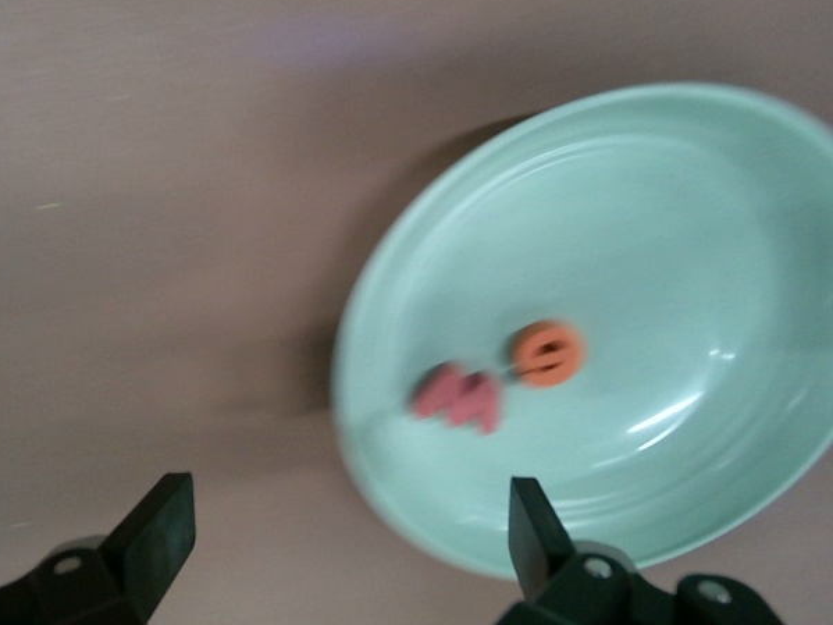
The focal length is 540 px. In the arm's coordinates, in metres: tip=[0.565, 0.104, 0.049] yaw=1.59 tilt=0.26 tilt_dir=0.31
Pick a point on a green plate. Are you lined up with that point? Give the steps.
Green plate: at (694, 206)
Where the gripper would land: (353, 434)
Error right in the image ≈ 0.124 m
Error up in the image ≈ 0.073 m
Image right, in the arm's axes = (cos(yaw), sin(yaw)) = (cos(1.59), sin(1.59)) = (-0.019, 1.000)
Image up, in the arm's axes = (-sin(yaw), cos(yaw)) = (-1.000, -0.019)
Move = error right × image right + error up × image up = 0.124 × (-0.019, 1.000) + 0.073 × (-1.000, -0.019) = (-0.075, 0.123) m
New position = tip + move = (0.565, 0.104) + (-0.075, 0.123) = (0.490, 0.227) m
Distance to move = √((-0.075)² + 0.123²) = 0.144 m
Lined up (within 0.02 m)? 0.144 ≥ 0.02, so no
